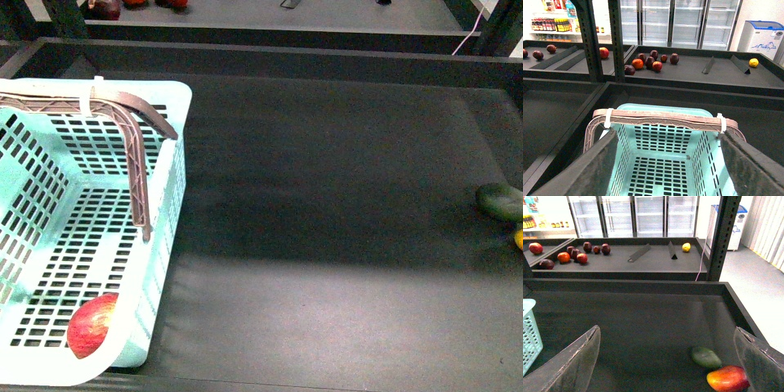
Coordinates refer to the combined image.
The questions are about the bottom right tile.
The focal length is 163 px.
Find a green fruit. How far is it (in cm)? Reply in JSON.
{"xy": [706, 357], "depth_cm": 48.8}
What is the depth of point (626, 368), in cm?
50.9
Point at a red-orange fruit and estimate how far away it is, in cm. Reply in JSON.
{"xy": [728, 378], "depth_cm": 42.9}
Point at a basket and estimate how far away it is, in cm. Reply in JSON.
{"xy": [530, 334], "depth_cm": 50.2}
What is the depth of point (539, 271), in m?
0.967
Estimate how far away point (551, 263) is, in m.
1.102
